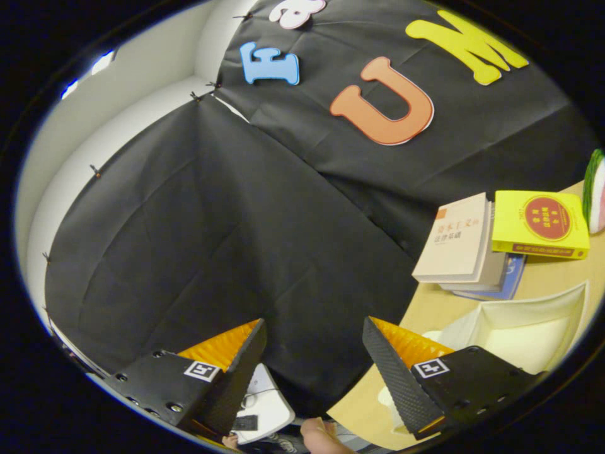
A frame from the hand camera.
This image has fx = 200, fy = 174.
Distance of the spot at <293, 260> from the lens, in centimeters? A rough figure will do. About 83 centimeters.
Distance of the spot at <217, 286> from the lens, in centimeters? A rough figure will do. About 74 centimeters.
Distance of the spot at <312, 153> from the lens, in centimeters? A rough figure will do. About 85 centimeters.
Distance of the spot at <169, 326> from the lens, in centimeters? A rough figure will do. About 60 centimeters.
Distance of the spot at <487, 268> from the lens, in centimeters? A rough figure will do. About 27 centimeters.
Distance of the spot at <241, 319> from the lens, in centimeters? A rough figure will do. About 73 centimeters.
